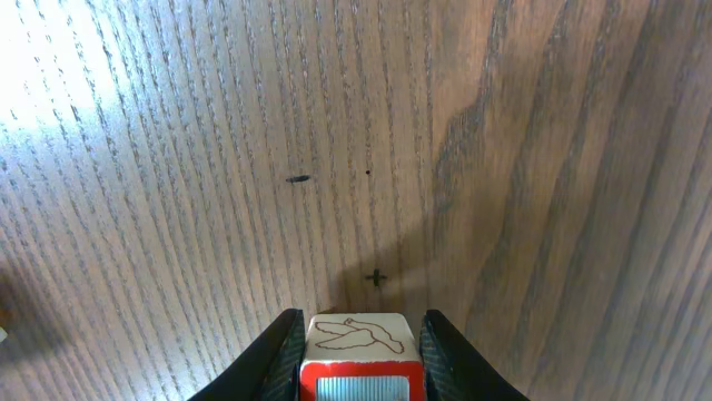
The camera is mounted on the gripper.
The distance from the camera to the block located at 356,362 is 0.084 metres.
